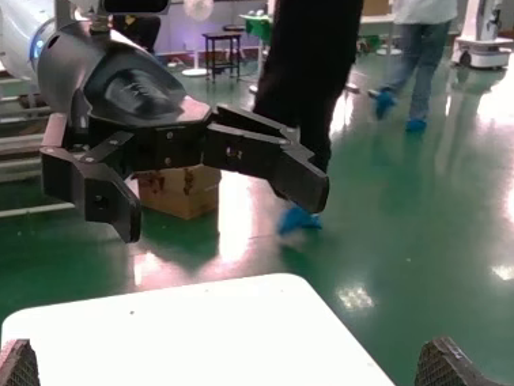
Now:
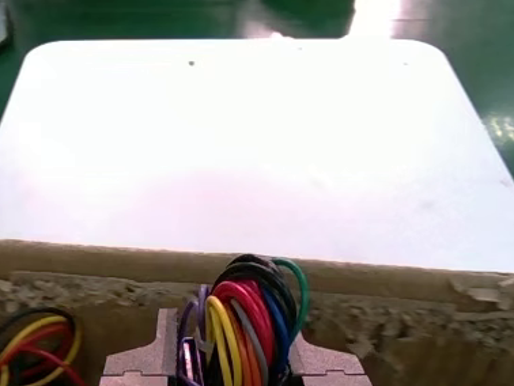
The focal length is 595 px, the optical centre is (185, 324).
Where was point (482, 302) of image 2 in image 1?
out of view
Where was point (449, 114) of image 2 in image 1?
[320, 323]
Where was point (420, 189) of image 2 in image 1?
[316, 378]
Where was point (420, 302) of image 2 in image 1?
out of view
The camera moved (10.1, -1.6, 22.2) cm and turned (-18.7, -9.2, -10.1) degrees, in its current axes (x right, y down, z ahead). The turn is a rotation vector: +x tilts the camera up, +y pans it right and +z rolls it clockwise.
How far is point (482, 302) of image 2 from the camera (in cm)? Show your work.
In image 1: out of view, so can't triangulate
Depth ~ 17.1 cm
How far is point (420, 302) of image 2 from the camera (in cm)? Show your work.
In image 1: out of view, so can't triangulate
Depth ~ 17.2 cm
